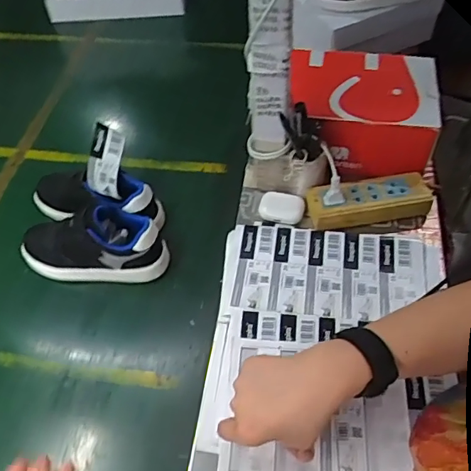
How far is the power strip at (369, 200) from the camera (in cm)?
66.0
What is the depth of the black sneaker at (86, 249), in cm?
64.4
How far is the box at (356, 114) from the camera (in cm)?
72.3
